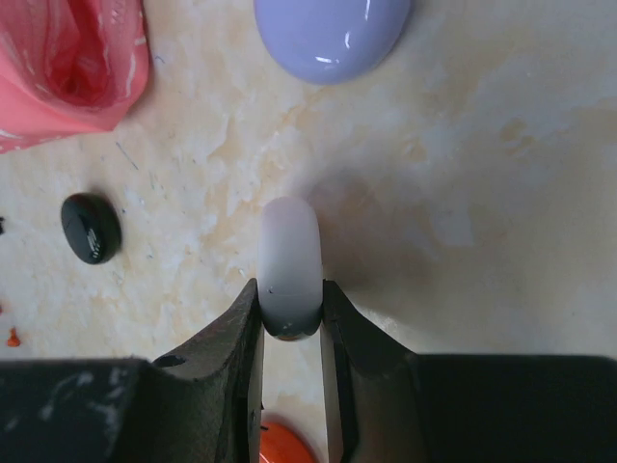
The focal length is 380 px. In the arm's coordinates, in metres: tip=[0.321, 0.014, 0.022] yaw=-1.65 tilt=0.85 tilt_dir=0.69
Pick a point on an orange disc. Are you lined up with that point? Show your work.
Orange disc: pixel (281, 446)
Spot straight below the gripper: (315, 277)
Error right in the picture ~ -0.013 m
Error up in the picture ~ -0.091 m
Picture right, in the arm's axes = (cos(yaw), sin(yaw)) = (cos(-1.65), sin(-1.65)) = (-0.079, -0.997)
Picture up, in the arm's axes = (-sin(yaw), cos(yaw)) = (0.997, -0.079)
Move = error right * picture right + error up * picture up = -0.013 * (-0.079, -0.997) + (-0.091) * (0.997, -0.079) = (-0.090, 0.020) m
Target = tip + move = (0.321, 0.014) + (-0.090, 0.020) = (0.231, 0.034) m
Length of the move = sqrt((-0.090)**2 + 0.020**2) = 0.092 m
Lined up (within 0.02 m)? 0.092 >= 0.02, so no
